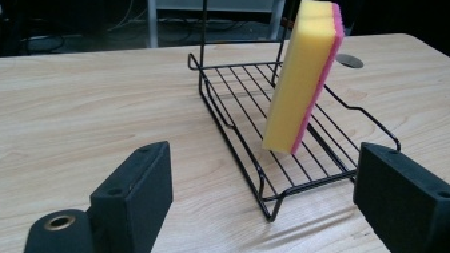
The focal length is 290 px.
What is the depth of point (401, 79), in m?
0.475
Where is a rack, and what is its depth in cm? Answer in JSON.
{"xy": [237, 85], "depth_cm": 38.6}
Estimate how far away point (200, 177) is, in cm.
26.8
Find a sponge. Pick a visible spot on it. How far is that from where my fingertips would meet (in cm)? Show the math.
Where the fingertips would meet: pixel (261, 164), depth ~ 11.4 cm
Sponge: pixel (318, 34), depth ~ 18.8 cm
Ahead = object depth - fingertip depth = 18.8 - 11.4 = 7.4 cm
Right of the fingertips ~ 4.4 cm
Down from the fingertips ~ -7.9 cm
Distance = sqrt(ahead**2 + right**2 + down**2) = sqrt(7.4**2 + 4.4**2 + (-7.9)**2) = 11.7 cm
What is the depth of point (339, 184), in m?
0.288
